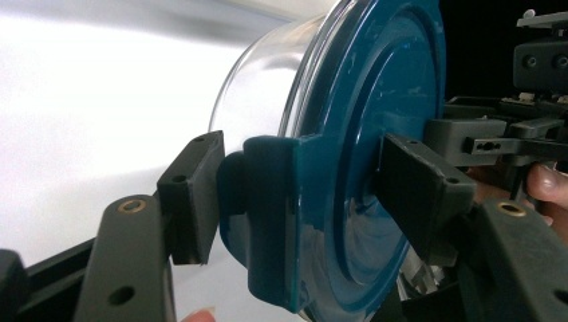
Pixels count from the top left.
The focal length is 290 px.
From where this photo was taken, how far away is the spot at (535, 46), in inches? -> The depth is 7.6 inches.
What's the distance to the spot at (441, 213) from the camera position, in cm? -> That's 7.6 centimeters.
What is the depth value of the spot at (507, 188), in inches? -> Looks like 7.4 inches.
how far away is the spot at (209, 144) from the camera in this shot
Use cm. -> Roughly 9.8 centimeters.
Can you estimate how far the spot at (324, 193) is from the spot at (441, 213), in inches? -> Close to 1.3 inches.
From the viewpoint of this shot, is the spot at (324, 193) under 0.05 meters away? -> No.
